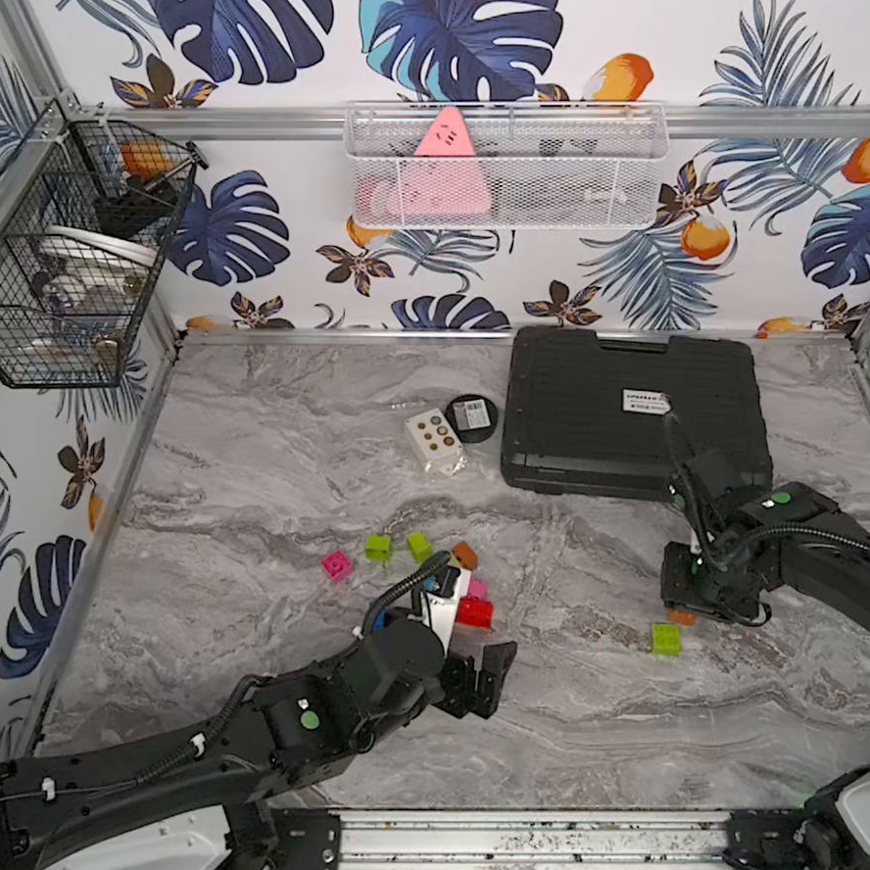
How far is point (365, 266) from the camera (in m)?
1.18
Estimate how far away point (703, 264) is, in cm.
116.6
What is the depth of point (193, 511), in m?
1.03
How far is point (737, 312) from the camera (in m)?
1.25
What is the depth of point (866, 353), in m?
1.26
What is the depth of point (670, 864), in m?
0.77
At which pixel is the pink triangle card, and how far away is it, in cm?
(445, 175), 92.5 cm
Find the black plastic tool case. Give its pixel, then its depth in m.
(689, 412), 1.049 m
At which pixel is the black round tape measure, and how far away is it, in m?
(472, 416), 1.108 m
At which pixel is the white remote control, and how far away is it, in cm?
(434, 436), 106.3 cm
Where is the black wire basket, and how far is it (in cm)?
(49, 288), 85.0 cm
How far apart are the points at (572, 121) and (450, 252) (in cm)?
29.6
